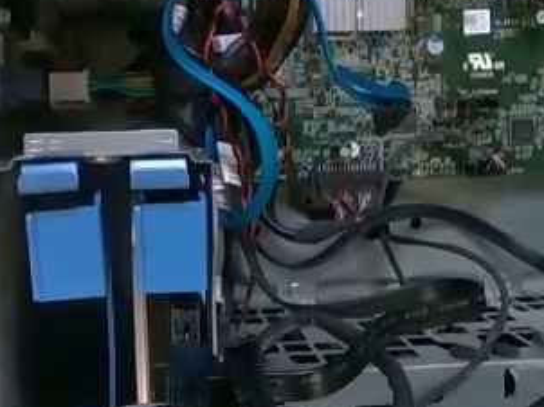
Q: In the actual world, point (454, 24) is how far from point (530, 330)?
A: 5.6 inches
Q: In the actual world, point (74, 17) is how far from point (339, 134)?
A: 5.4 inches
Q: In the actual world, point (116, 112) is how far from point (98, 272)?
A: 3.7 inches
Q: Depth ordering question: point (74, 17) in front of point (339, 134) relative to the camera?
A: Yep
